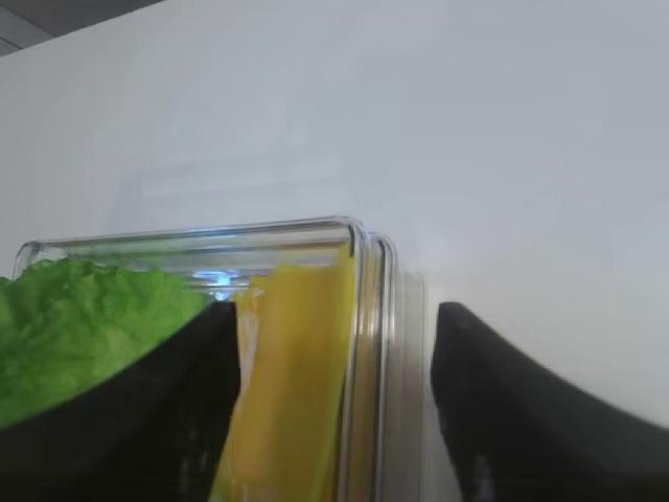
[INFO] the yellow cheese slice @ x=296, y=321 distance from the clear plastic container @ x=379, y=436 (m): 0.048
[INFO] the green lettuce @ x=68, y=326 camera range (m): 0.254
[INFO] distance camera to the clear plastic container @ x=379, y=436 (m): 0.170
